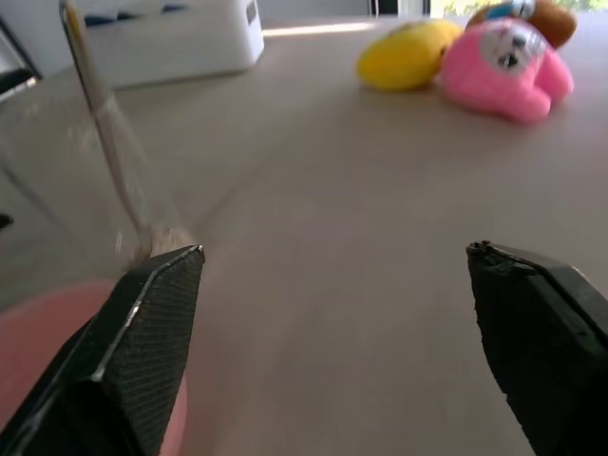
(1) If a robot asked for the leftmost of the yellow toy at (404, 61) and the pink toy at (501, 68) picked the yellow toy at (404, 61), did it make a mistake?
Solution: no
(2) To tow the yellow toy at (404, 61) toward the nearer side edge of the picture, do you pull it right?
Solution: yes
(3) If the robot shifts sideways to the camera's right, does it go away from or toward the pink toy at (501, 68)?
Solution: toward
